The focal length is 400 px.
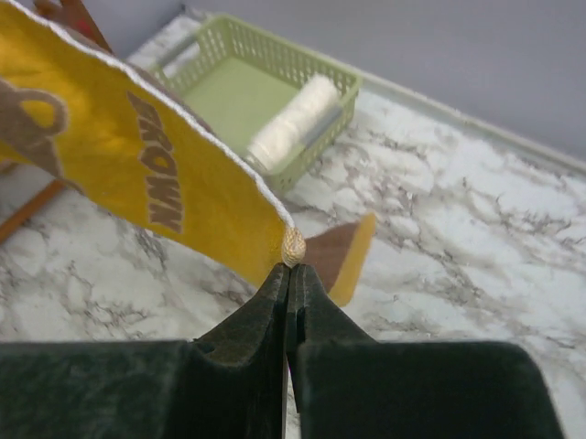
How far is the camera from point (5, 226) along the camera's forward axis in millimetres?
581

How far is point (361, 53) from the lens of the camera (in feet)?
2.113

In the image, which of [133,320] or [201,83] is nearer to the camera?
[133,320]

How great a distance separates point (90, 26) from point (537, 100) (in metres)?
0.601

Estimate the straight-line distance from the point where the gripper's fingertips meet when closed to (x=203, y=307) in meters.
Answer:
0.389

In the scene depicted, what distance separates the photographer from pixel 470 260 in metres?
0.496

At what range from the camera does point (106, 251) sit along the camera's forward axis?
1.860ft

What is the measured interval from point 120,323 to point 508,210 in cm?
53.1

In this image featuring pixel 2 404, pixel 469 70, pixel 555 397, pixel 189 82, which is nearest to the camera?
pixel 2 404

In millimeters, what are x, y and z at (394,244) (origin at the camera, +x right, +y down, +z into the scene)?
(134, 33, 519)

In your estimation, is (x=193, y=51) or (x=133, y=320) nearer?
(x=133, y=320)

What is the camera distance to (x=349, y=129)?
2.034 ft

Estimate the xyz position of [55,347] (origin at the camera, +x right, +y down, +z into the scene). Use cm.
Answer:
(-2.0, 1.1, 3.5)

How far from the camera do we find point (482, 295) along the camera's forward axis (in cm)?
47.2

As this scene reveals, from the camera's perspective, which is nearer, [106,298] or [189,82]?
[106,298]

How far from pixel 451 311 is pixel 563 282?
5.71 inches

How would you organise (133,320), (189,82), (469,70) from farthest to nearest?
(189,82) > (469,70) > (133,320)

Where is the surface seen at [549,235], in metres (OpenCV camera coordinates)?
(0.335, 0.021, 0.498)

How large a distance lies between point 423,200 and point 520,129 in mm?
190

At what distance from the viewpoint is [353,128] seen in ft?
2.035

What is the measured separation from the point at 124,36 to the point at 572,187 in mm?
809

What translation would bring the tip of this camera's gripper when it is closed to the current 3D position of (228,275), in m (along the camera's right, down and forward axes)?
(-0.085, 0.055, 0.377)

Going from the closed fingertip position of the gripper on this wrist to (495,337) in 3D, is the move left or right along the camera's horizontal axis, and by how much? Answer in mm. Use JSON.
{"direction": "right", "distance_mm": 236}

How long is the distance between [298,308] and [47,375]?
69mm

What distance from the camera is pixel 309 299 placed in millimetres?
103

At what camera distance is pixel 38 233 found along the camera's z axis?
59.5cm

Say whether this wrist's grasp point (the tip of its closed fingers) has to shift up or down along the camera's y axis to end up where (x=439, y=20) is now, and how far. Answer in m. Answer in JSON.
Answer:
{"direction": "up", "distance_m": 0.285}
